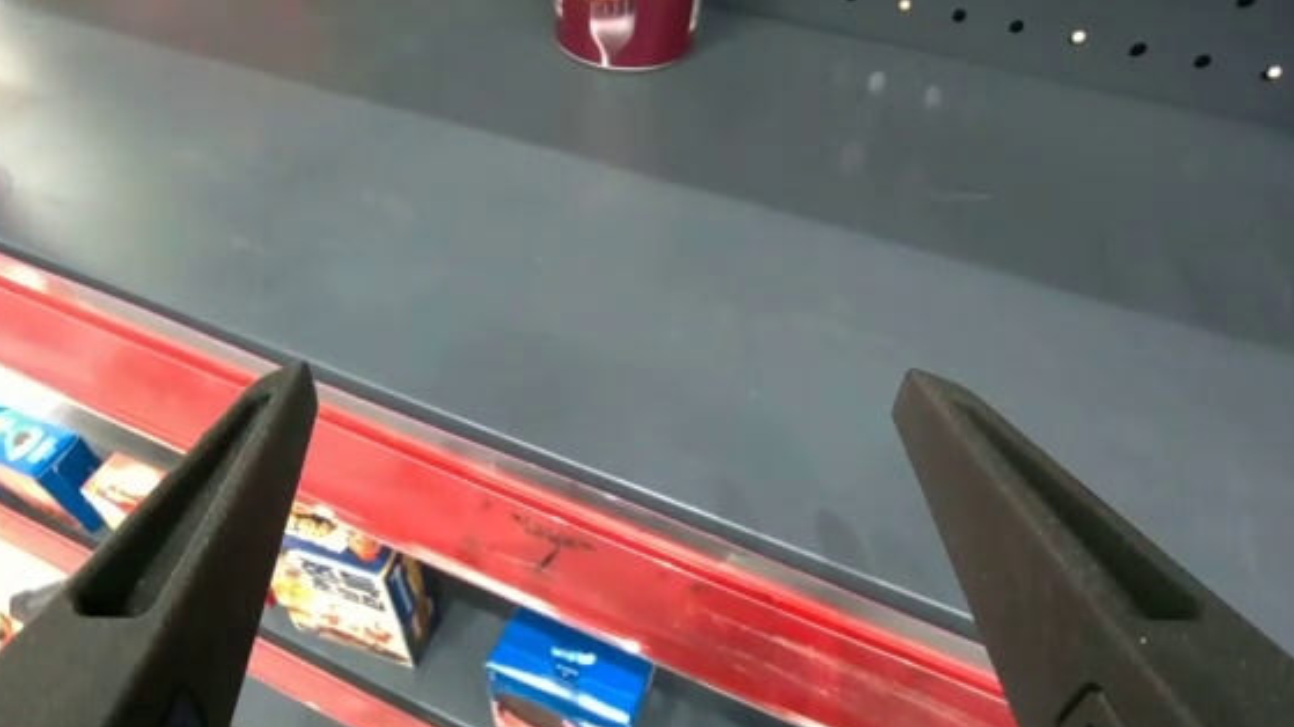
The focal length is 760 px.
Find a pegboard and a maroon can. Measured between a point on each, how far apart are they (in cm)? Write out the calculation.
Pegboard: pixel (1200, 54), depth ≈ 38.7 cm
Maroon can: pixel (623, 33), depth ≈ 40.4 cm
Gap across the image ≈ 29.7 cm
Depth gap = 40.4 - 38.7 = 1.7 cm
Total distance = √(gap across the image² + depth gap²) = √(29.7² + 1.7²) = 29.7 cm
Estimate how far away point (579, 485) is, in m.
0.238
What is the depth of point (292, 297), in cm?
28.6
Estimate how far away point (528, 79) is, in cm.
38.5
